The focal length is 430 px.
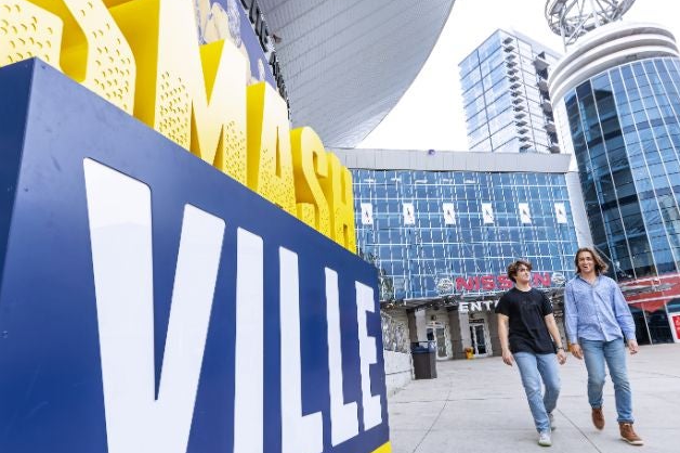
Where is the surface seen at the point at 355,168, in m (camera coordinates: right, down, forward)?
(1.46, -4.99, 37.41)

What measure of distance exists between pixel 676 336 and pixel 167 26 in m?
37.1

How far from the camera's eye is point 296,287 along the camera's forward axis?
2.34 meters

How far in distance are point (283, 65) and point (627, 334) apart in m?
24.2

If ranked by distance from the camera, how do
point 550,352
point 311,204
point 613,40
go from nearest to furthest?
point 311,204 < point 550,352 < point 613,40

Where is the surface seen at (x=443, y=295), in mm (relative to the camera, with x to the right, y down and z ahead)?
(8323, 5495, 33973)

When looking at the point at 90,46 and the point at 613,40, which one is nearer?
the point at 90,46

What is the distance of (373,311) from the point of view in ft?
11.9

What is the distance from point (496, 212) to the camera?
38045 mm

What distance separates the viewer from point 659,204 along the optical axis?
3265 centimetres

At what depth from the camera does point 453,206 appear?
125ft

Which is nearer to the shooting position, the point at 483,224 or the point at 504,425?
the point at 504,425

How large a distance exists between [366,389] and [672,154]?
40.9m

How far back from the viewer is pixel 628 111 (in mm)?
36853

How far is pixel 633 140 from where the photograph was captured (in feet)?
117

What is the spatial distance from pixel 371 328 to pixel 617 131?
42.3 m

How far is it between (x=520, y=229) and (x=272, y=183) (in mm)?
38780

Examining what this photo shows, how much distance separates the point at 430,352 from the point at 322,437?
36.0 ft

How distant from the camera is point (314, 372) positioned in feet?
7.97

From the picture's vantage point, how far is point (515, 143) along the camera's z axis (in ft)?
255

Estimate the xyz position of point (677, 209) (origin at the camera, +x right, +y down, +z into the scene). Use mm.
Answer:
(25936, -1281, 31697)

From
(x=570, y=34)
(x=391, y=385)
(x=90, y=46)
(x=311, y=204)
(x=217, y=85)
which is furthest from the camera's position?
(x=570, y=34)
